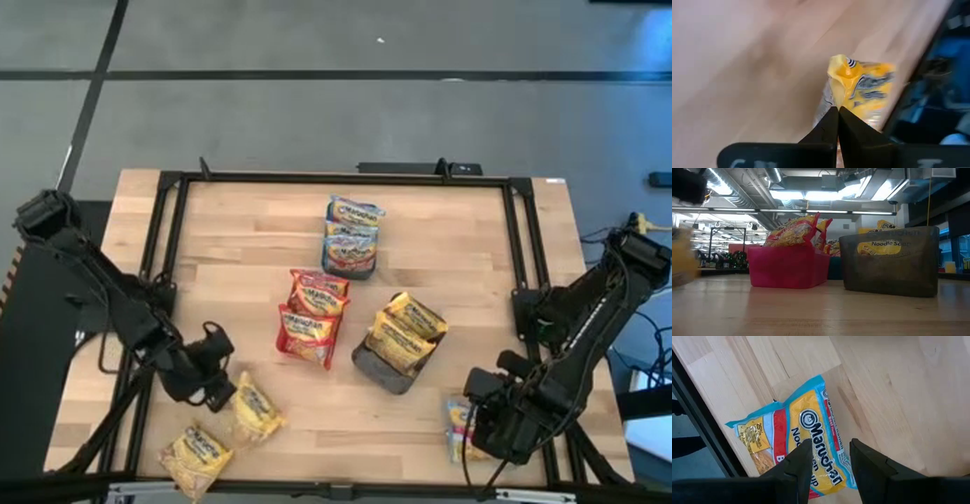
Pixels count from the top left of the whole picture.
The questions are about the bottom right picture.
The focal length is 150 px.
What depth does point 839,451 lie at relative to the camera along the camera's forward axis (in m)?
0.186

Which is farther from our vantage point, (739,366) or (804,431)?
(739,366)

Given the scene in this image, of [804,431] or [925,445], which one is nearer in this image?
[804,431]

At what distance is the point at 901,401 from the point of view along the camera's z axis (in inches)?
7.54

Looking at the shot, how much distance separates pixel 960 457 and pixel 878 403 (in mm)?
134

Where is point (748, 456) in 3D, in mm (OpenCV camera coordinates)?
(-103, 52, 216)

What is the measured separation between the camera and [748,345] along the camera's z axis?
0.188 m

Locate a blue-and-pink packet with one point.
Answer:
(807,437)

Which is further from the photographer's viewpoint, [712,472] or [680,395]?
[712,472]

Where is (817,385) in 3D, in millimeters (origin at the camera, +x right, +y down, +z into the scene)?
(-3, -39, 169)

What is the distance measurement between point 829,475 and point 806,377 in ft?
0.400

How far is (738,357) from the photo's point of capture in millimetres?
192

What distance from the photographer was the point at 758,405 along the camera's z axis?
0.201 meters

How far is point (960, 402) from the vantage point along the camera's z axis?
188 millimetres

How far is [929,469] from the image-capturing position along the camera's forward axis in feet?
0.673

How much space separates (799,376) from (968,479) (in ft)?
0.595

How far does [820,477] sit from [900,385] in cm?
14.9

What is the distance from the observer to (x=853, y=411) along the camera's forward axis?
19.6 centimetres
